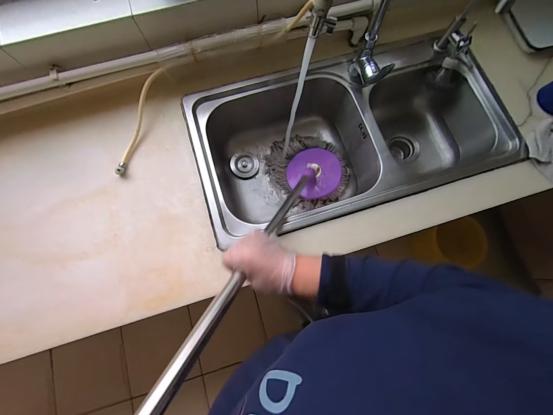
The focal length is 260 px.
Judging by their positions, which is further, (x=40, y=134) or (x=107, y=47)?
(x=40, y=134)

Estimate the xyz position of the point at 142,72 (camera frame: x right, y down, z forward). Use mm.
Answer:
(-304, -306, 585)

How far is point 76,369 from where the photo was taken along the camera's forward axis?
4.040ft

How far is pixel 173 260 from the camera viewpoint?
0.558 meters

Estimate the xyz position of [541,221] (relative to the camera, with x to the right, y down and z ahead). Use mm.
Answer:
(1198, 64, 1171)

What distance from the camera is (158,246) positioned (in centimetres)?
56.7

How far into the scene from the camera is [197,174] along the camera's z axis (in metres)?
0.599

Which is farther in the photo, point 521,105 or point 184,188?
point 521,105

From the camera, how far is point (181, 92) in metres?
0.629

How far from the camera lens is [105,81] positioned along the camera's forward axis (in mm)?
586

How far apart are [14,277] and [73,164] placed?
267 mm

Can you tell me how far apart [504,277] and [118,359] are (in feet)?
6.336

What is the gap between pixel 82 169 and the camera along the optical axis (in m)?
0.609

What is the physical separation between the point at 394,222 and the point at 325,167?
26.6cm

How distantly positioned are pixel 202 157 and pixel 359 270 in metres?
0.428

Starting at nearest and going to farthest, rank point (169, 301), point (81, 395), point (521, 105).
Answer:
1. point (169, 301)
2. point (521, 105)
3. point (81, 395)

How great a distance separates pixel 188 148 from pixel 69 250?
1.117ft

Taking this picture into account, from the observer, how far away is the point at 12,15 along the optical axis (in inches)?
19.49

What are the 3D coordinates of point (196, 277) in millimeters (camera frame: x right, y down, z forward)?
(-169, 148, 545)

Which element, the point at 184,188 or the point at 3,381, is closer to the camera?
the point at 184,188

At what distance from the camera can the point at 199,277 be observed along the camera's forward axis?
54.5cm

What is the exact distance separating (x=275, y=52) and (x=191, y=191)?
0.385 meters

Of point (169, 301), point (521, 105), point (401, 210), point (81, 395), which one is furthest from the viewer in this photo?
point (81, 395)
